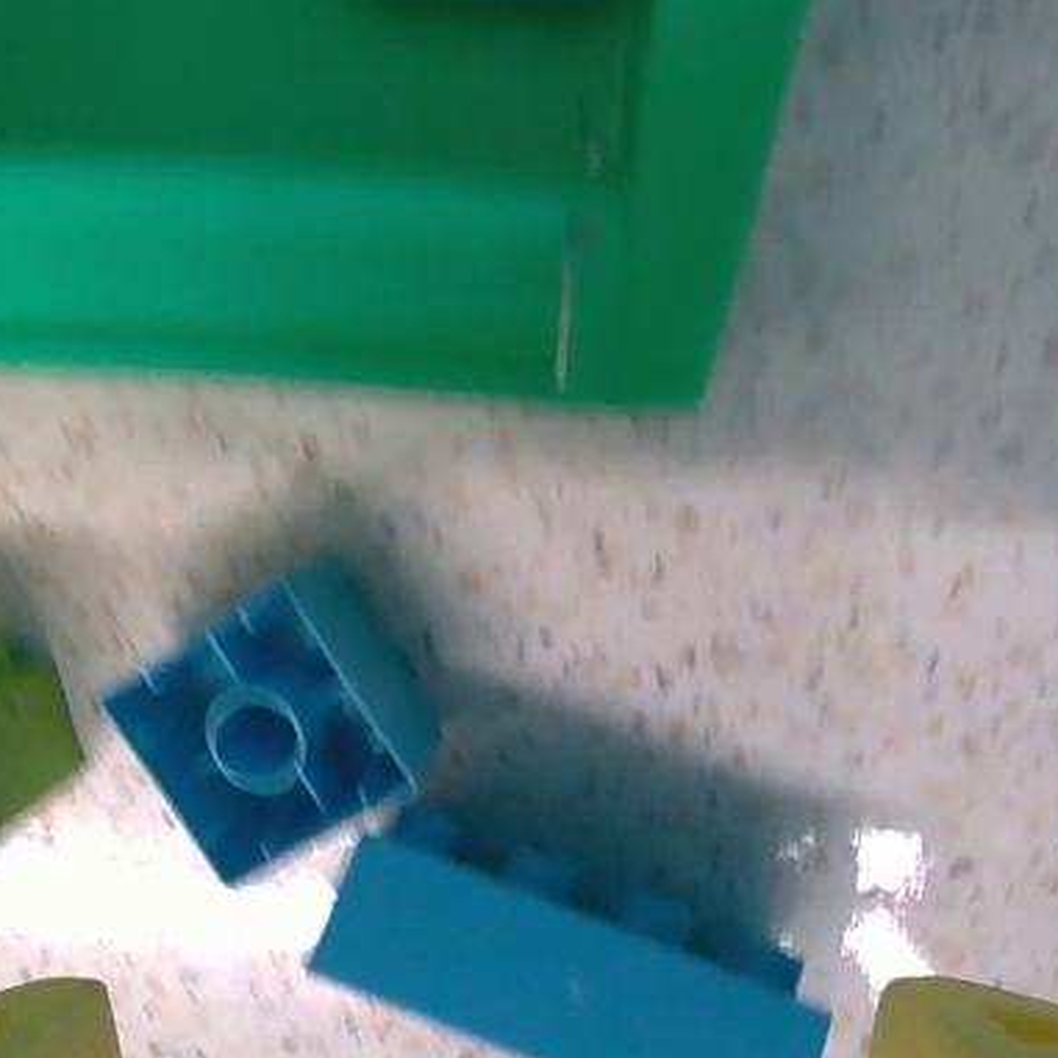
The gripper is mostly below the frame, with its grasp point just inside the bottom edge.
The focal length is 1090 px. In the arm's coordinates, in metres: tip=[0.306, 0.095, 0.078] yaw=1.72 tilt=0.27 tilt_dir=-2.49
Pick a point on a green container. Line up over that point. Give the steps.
Green container: at (143, 259)
Where the gripper would land: (552, 761)
Offset right in the picture ≈ -0.038 m
Offset up in the picture ≈ 0.066 m
Picture right, in the arm's axes = (cos(yaw), sin(yaw)) = (cos(1.72), sin(1.72)) = (-0.149, 0.989)
Picture up, in the arm's axes = (-sin(yaw), cos(yaw)) = (-0.989, -0.149)
Move = offset right · picture right + offset up · picture up = -0.038 · (-0.149, 0.989) + 0.066 · (-0.989, -0.149) = (-0.060, -0.047) m
New position = tip + move = (0.306, 0.095) + (-0.060, -0.047) = (0.246, 0.048) m
Length of the move = √((-0.060)² + (-0.047)²) = 0.076 m
Lined up to begin with (within 0.02 m)? 0.076 ≥ 0.02, so no
